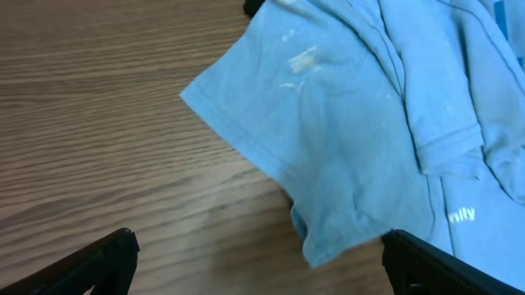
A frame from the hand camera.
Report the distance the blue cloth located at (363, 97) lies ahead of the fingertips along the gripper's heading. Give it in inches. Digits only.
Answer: 4.6
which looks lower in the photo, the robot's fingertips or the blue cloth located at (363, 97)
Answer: the robot's fingertips
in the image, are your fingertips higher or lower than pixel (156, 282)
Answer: higher
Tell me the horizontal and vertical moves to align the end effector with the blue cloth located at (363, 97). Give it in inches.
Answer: 2.9 right, 0.9 up
